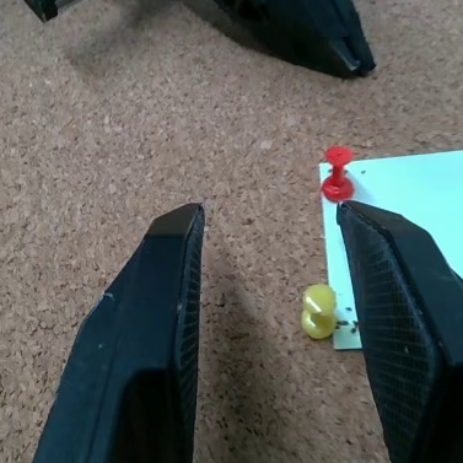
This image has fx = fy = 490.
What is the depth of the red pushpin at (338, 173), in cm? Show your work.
True span: about 1.5 cm
Edges: (338, 146), (338, 202)
Span in the image = 202 - 146 = 56 px
Depth = focal length * true span / span in the image = 490 * 1.5 / 56 = 13.1 cm
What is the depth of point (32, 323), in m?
0.112
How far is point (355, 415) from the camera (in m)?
0.096
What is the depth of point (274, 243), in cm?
12.0
